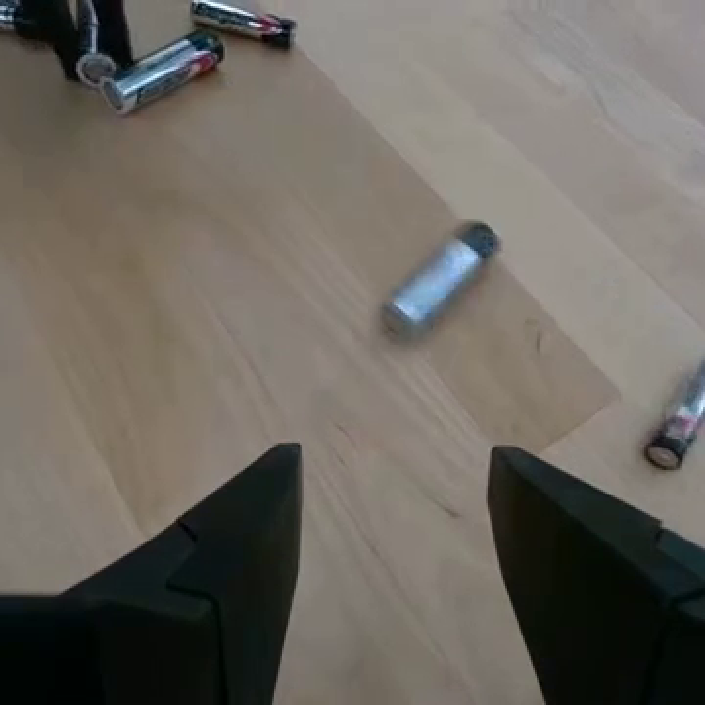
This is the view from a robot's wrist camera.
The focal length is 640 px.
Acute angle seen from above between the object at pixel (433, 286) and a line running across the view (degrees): 52°
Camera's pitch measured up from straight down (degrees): 33°
